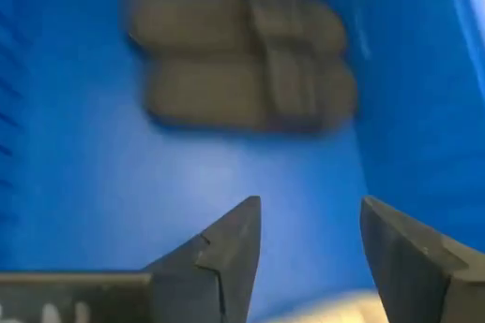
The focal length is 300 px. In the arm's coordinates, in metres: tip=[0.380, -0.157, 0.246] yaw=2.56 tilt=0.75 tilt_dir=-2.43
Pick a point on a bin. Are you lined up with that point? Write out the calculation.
Bin: at (108, 183)
Spot straight below the gripper: (234, 257)
Gap right in the image ≈ -0.141 m
Gap up in the image ≈ 0.074 m
Image right, in the arm's axes = (cos(yaw), sin(yaw)) = (cos(2.56), sin(2.56)) = (-0.836, 0.549)
Image up, in the arm's axes = (-sin(yaw), cos(yaw)) = (-0.549, -0.836)
Move = gap right × image right + gap up × image up = -0.141 × (-0.836, 0.549) + 0.074 × (-0.549, -0.836) = (0.077, -0.139) m
Goal = tip + move = (0.380, -0.157) + (0.077, -0.139) = (0.457, -0.296) m
Distance to move = √(0.077² + (-0.139)²) = 0.159 m
Lined up (within 0.02 m)? 0.159 ≥ 0.02, so no
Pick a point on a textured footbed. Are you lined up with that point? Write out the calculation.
Textured footbed: at (181, 26)
Spot straight below the gripper: (234, 257)
Gap right in the image ≈ -0.084 m
Gap up in the image ≈ 0.256 m
Image right, in the arm's axes = (cos(yaw), sin(yaw)) = (cos(2.56), sin(2.56)) = (-0.836, 0.549)
Image up, in the arm's axes = (-sin(yaw), cos(yaw)) = (-0.549, -0.836)
Move = gap right × image right + gap up × image up = -0.084 × (-0.836, 0.549) + 0.256 × (-0.549, -0.836) = (-0.070, -0.260) m
Goal = tip + move = (0.380, -0.157) + (-0.070, -0.260) = (0.310, -0.417) m
Distance to move = √((-0.070)² + (-0.260)²) = 0.269 m
Lined up (within 0.02 m)? 0.269 ≥ 0.02, so no
